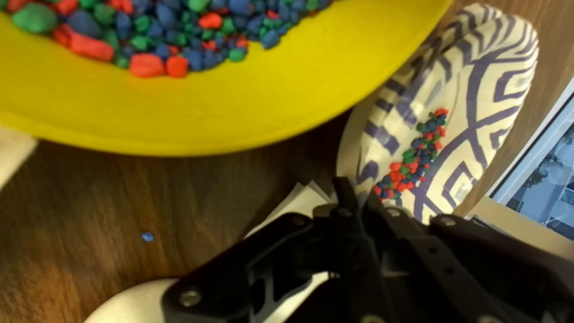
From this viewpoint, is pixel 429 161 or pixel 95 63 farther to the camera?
pixel 429 161

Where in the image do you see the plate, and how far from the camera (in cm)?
(475, 111), 19.7 cm

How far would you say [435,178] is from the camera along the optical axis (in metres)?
0.21

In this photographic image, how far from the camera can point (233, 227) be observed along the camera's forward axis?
7.40 inches

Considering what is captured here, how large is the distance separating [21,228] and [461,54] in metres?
0.20

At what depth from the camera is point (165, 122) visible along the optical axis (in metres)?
0.09

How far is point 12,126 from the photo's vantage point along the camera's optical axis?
0.06m

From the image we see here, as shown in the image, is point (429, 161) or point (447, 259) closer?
point (447, 259)

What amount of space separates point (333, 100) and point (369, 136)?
5.0 cm

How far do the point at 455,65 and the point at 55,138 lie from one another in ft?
0.48

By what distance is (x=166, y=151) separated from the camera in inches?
3.18

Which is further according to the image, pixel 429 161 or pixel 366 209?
pixel 429 161

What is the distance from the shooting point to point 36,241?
0.14 metres

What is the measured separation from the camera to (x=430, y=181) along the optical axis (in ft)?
0.70

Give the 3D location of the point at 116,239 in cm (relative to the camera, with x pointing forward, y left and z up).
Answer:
(15.6, 8.2, -3.6)

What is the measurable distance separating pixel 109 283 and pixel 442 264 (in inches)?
6.09

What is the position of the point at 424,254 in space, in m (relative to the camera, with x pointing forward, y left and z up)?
(0.095, -0.039, -0.026)

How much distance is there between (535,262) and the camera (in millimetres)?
98
